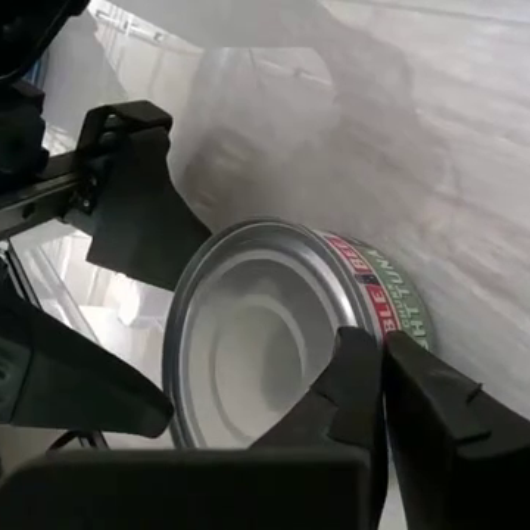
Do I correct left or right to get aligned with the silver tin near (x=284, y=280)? Left, no doubt.
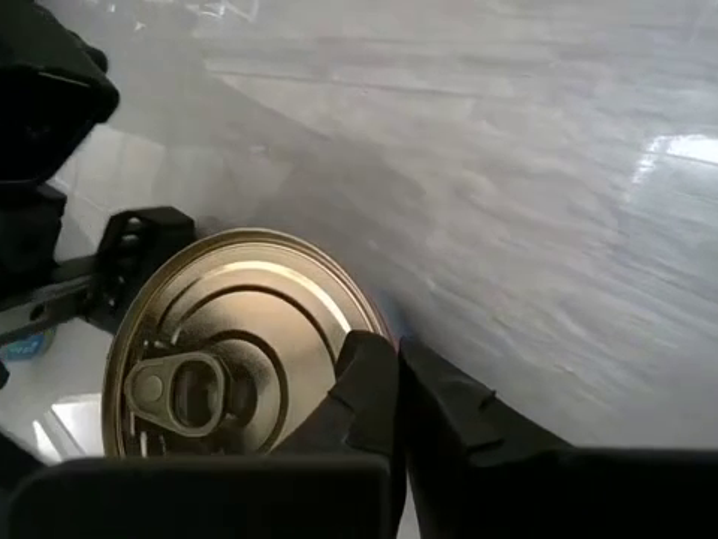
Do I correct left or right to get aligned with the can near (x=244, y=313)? Left, no doubt.
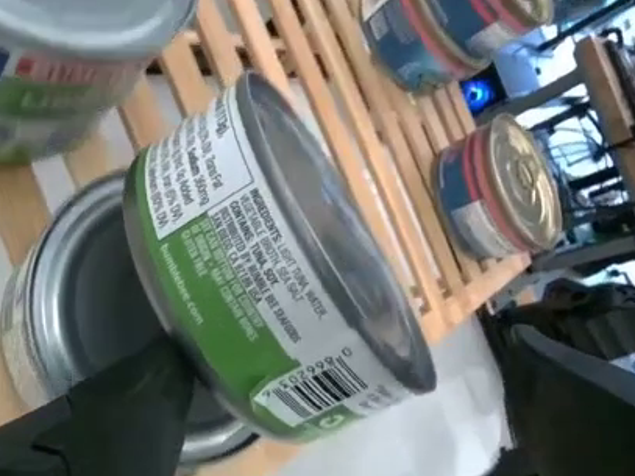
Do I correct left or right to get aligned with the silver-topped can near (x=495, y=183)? Right, no doubt.
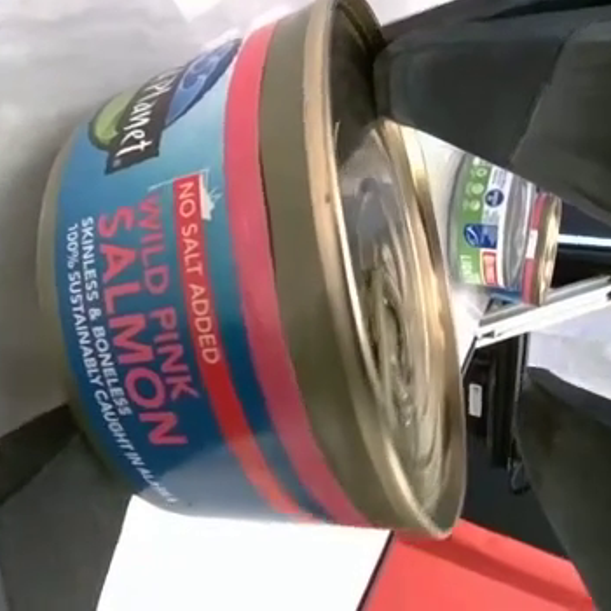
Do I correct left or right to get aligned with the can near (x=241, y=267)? Left, no doubt.
